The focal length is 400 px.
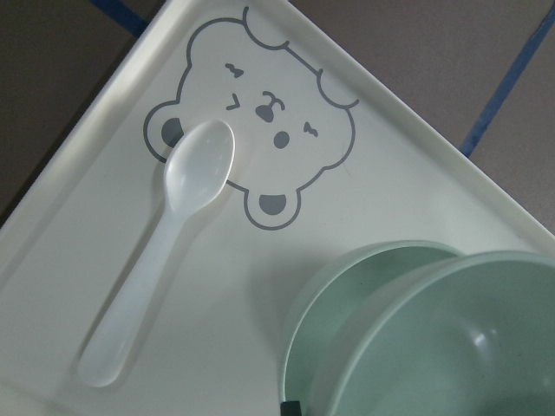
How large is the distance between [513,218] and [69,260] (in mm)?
286

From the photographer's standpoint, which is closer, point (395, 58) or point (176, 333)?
point (176, 333)

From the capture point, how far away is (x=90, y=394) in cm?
22.3

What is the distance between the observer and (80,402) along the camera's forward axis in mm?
222

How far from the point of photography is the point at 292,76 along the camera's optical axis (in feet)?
0.78

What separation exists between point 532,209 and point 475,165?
5.9cm

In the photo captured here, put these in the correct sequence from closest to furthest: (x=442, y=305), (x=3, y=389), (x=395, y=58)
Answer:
(x=442, y=305), (x=3, y=389), (x=395, y=58)

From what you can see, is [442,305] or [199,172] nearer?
[442,305]

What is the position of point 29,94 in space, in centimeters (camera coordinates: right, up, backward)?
(-12.7, 6.0, -20.6)

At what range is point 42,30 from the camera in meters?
0.20

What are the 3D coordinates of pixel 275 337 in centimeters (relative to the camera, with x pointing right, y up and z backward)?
(-0.2, -7.8, -24.8)

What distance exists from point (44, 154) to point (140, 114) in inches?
2.10

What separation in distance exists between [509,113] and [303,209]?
0.16 meters

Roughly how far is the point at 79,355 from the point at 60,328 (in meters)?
0.02

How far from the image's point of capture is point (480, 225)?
279 mm

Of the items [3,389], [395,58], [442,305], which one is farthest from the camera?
[395,58]

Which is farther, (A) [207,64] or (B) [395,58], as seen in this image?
(B) [395,58]

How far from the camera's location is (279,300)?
0.25m

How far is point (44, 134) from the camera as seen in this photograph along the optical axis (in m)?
0.21

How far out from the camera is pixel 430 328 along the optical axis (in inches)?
6.93

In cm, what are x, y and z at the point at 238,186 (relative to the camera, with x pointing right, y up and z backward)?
(-2.3, 1.4, -23.4)

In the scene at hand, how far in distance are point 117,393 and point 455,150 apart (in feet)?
0.83

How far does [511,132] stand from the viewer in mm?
280
